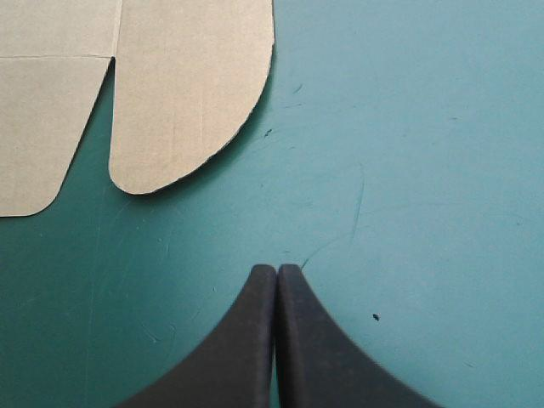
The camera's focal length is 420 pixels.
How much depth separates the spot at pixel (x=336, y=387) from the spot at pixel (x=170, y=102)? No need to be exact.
Roughly 18 cm farther from the camera.
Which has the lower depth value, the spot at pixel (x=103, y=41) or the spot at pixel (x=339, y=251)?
Going with the spot at pixel (x=339, y=251).
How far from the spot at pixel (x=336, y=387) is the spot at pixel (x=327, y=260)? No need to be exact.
About 15 cm.
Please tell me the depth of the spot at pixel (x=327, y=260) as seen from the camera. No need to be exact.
Close to 21 cm.
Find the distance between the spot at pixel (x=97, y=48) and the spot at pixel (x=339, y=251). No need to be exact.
They're about 19 cm apart.
